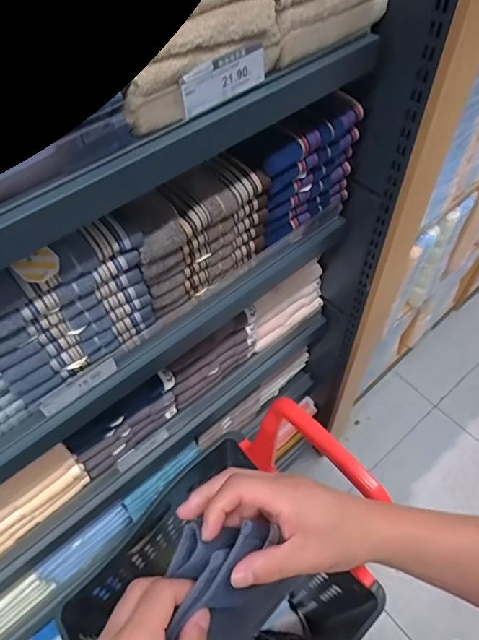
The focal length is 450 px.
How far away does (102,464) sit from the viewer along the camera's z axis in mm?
795

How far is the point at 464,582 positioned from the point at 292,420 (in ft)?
1.131

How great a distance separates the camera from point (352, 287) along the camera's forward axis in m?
0.903

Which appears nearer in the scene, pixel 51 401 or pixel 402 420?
pixel 51 401

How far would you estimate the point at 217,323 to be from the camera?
29.81 inches

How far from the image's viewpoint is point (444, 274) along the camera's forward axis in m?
1.415

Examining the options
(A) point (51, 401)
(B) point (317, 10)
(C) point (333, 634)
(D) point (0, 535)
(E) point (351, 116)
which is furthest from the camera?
(C) point (333, 634)

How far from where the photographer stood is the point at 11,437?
0.559 metres

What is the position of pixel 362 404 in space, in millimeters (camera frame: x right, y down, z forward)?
(461, 318, 1704)

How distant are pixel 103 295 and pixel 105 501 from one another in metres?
0.497

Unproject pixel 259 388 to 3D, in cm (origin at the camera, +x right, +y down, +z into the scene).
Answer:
(4.6, 15.8, 105.6)

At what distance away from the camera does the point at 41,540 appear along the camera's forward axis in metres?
0.797

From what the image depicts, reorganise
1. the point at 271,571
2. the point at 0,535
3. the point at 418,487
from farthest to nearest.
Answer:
1. the point at 418,487
2. the point at 0,535
3. the point at 271,571

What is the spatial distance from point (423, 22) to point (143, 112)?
35.7cm

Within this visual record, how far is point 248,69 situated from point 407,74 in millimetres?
248

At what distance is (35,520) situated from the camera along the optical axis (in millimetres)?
743

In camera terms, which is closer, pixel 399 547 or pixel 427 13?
pixel 399 547

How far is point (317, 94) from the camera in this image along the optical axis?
58.6 cm

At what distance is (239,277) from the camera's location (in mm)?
703

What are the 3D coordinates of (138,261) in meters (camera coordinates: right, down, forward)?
(-0.112, -0.065, 0.506)

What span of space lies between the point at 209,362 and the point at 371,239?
357mm

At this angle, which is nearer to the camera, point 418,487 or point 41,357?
point 41,357

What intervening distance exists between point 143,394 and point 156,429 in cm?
12.5
